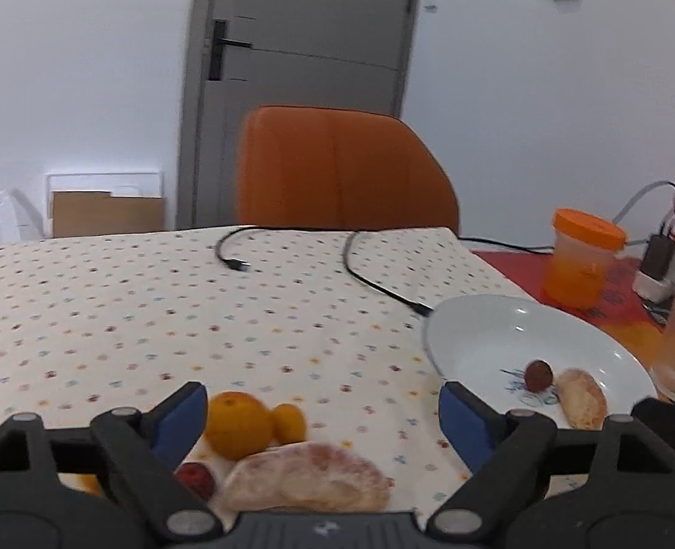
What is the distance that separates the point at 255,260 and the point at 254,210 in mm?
135

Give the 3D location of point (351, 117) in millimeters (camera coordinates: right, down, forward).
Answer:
(28, -297, 831)

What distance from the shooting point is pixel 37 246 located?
470 millimetres

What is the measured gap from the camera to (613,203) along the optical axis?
93.4 cm

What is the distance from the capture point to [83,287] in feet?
1.317

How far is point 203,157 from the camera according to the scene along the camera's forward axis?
5.491 feet

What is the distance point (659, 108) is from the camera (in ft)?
2.513

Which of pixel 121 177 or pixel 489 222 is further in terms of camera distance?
pixel 121 177

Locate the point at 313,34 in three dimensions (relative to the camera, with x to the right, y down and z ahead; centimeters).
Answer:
(-9.1, -93.9, 161.0)

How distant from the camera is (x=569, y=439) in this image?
0.285 ft

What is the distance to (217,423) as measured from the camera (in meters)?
0.238

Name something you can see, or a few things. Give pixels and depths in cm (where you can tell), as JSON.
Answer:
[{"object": "small red fruit", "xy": [195, 479]}, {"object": "small orange fruit", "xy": [290, 420], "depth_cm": 26.5}, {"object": "large peeled pinkish segment", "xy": [308, 479], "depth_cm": 22.9}, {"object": "whole orange", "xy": [236, 423], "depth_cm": 24.0}]

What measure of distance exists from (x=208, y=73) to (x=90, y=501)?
1.741 meters

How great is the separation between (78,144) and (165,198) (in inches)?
16.59

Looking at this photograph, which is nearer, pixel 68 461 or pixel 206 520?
pixel 206 520

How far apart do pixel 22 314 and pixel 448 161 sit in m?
1.480

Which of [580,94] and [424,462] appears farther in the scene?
[580,94]

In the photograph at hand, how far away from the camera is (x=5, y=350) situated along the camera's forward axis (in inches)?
11.52
